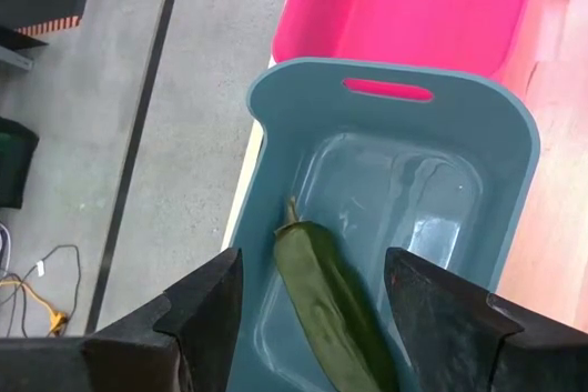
Looking at the frame, which way is the long green pod from the teal basket located at <499, 133>, up or down? Answer: Down.
To back off from the long green pod, should the gripper slide right or left? Answer: Left.
To avoid the teal basket located at <499, 133>, does the gripper go right or left? Answer: Left.
